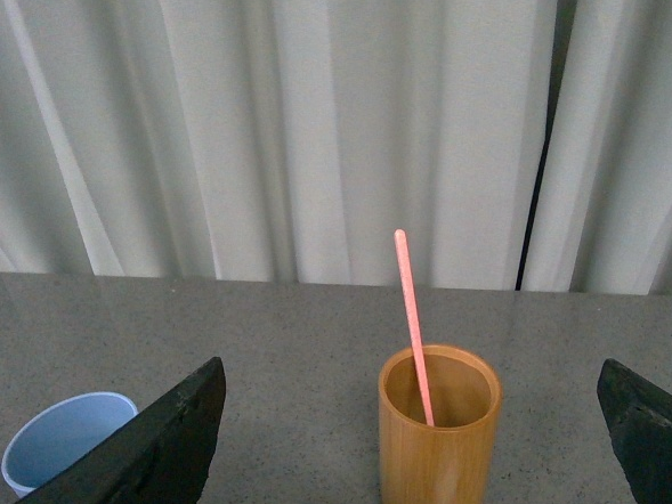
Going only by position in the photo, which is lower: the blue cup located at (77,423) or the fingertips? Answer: the blue cup located at (77,423)
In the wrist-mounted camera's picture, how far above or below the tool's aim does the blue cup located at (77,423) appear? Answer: down: 18.9 centimetres
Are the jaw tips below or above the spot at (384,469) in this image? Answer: above
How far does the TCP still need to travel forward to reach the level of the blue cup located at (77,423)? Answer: 14.9 centimetres
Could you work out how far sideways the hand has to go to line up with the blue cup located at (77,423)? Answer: left: 21.7 centimetres
